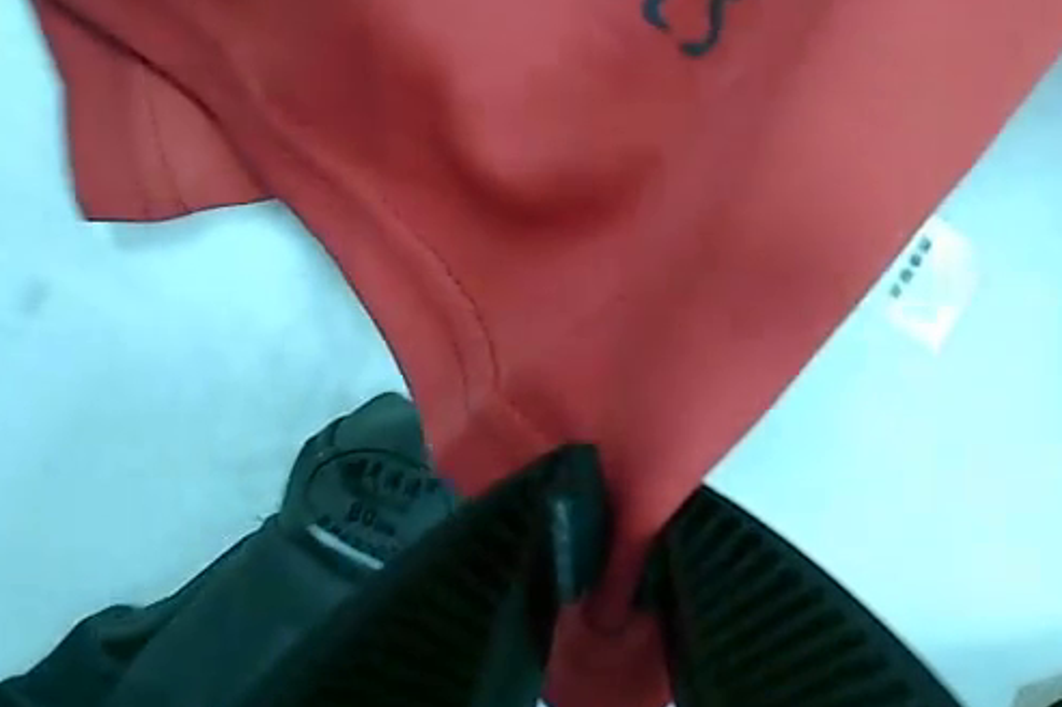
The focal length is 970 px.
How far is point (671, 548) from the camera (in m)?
0.12
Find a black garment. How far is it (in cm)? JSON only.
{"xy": [169, 667], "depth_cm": 23.0}
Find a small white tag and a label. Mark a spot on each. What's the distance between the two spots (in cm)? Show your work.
Small white tag: pixel (925, 281), depth ≈ 20.8 cm
Label: pixel (371, 498), depth ≈ 20.6 cm
Offset across the image ≈ 12.6 cm
Depth offset = 20.8 - 20.6 = 0.2 cm
Total distance = sqrt(offset across the image^2 + depth offset^2) = sqrt(12.6^2 + 0.2^2) = 12.6 cm
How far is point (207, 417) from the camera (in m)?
0.24
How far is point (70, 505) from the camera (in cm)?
24.9
